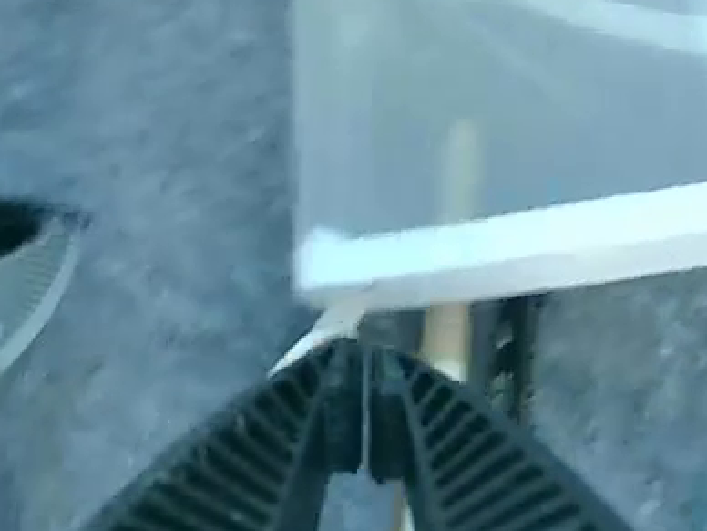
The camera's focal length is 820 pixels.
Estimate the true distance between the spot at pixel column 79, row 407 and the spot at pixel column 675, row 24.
around 18.8 centimeters

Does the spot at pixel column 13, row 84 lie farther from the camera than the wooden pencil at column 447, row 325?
yes

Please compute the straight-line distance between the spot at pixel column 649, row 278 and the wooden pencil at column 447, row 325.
around 4.9 centimeters

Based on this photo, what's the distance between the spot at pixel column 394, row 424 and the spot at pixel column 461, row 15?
around 13.8 centimeters

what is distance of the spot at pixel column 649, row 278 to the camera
around 18.9 centimeters

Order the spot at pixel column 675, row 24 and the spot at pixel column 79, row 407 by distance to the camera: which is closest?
the spot at pixel column 675, row 24

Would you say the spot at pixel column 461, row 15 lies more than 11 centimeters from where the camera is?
yes

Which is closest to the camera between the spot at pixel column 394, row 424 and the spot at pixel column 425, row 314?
the spot at pixel column 394, row 424

